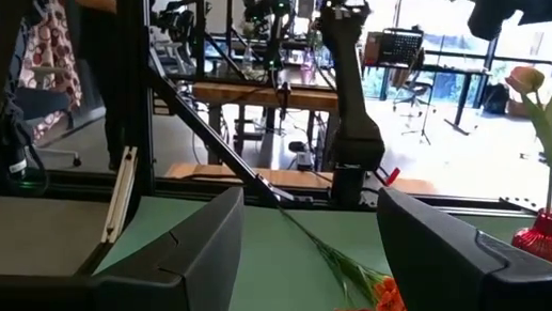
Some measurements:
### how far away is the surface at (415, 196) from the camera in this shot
687 mm

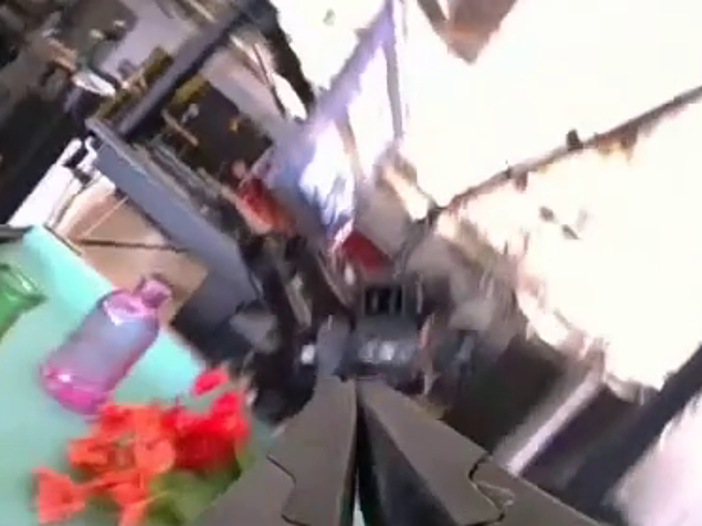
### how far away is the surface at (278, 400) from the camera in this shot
745 mm

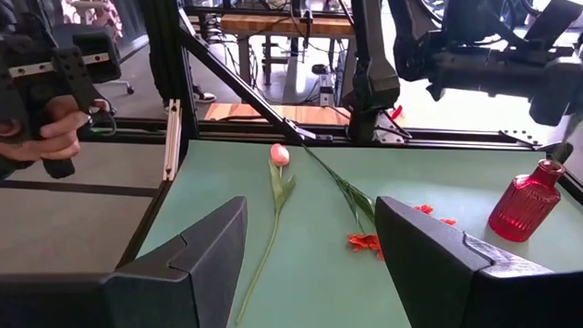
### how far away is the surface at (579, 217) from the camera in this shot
500 mm

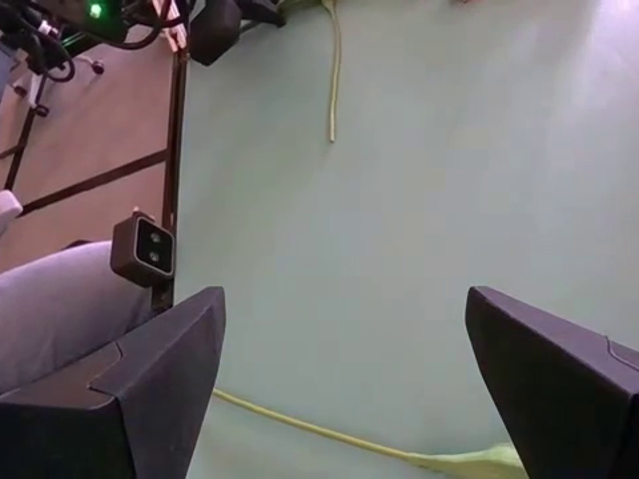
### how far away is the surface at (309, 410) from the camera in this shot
282 mm

